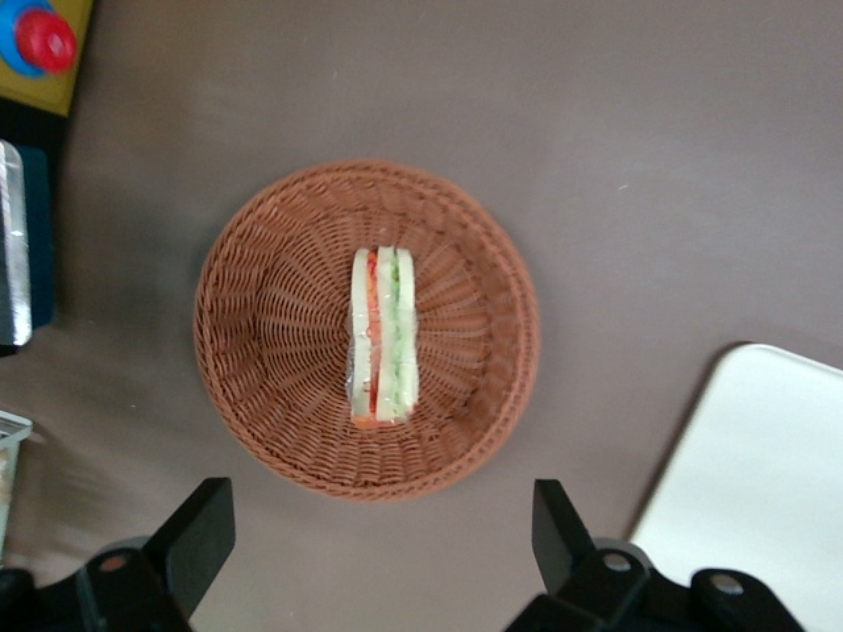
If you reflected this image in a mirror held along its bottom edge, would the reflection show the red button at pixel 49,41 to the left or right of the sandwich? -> Left.
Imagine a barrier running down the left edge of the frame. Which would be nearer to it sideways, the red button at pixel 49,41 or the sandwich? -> The red button.
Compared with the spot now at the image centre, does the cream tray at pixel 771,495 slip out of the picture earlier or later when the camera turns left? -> Earlier.
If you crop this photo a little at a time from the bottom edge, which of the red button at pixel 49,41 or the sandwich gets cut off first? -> The sandwich.
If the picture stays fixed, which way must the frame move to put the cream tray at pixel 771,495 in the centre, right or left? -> Right.
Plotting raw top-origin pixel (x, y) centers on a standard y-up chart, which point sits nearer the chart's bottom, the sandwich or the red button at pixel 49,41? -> The red button.
